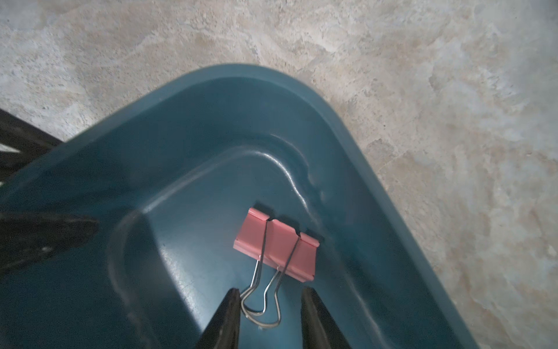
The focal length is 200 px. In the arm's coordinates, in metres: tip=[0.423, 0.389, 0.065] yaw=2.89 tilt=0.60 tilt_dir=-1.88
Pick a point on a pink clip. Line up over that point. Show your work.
Pink clip: at (282, 236)
Where the gripper would land: (269, 273)
Error right in the picture ≈ 0.008 m
Error up in the picture ≈ 0.023 m
Picture right, in the arm's axes = (cos(yaw), sin(yaw)) = (cos(2.89), sin(2.89)) = (-0.969, 0.249)
Picture up, in the arm's axes = (-sin(yaw), cos(yaw)) = (-0.249, -0.969)
Move = error right × picture right + error up × picture up = 0.008 × (-0.969, 0.249) + 0.023 × (-0.249, -0.969) = (-0.013, -0.020) m
Target = tip + move = (0.423, 0.389) + (-0.013, -0.020) = (0.410, 0.369) m
Distance to move = √((-0.013)² + (-0.020)²) = 0.024 m
Lined up before the move (within 0.02 m)? 0.024 ≥ 0.02, so no
